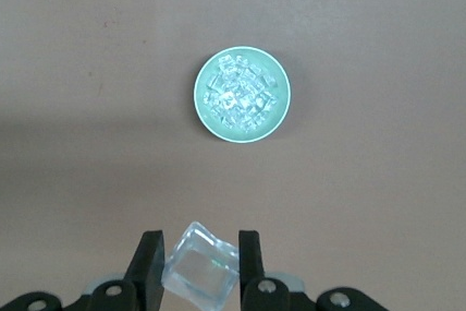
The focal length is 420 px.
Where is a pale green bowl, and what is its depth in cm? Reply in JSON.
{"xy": [258, 57], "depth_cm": 60.1}
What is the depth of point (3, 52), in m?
0.616
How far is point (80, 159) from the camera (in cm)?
63.9
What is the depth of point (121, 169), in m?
0.643
